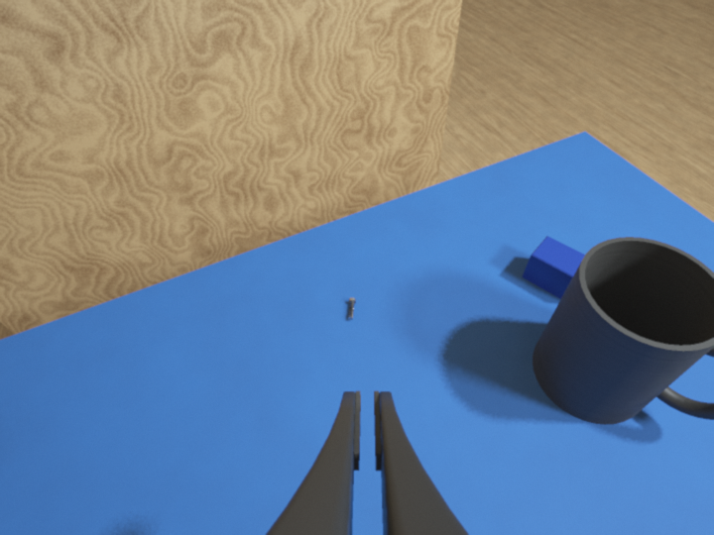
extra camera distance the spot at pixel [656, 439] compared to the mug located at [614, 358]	1.8 in.
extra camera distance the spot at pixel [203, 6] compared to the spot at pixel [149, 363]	6.3 in.
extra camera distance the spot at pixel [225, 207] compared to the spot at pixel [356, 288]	12.8 in.
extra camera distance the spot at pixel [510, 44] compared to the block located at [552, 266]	85.8 in.
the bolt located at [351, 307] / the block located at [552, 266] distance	6.2 in.
